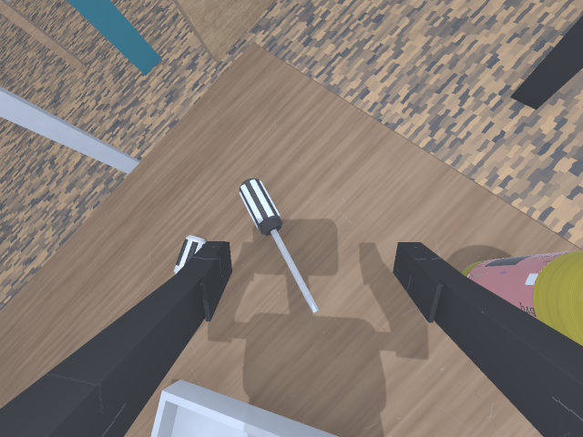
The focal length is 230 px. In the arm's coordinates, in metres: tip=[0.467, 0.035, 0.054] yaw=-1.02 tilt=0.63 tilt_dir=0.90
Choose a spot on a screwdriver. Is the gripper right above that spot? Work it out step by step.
Screwdriver: at (271, 226)
Where the gripper would land if lowered vertically: (330, 264)
Offset right in the image ≈ -0.050 m
Offset up in the image ≈ 0.034 m
Image right, in the arm's axes = (cos(yaw), sin(yaw)) = (cos(-1.02), sin(-1.02)) = (0.523, -0.852)
Image up, in the arm's axes = (-sin(yaw), cos(yaw)) = (0.852, 0.523)
Move = offset right × image right + offset up × image up = -0.050 × (0.523, -0.852) + 0.034 × (0.852, 0.523) = (0.003, 0.060) m
New position = tip + move = (0.467, 0.035) + (0.003, 0.060) = (0.470, 0.095) m
Length of the move = √(0.003² + 0.060²) = 0.060 m
Lined up (within 0.02 m)? 0.060 ≥ 0.02, so no
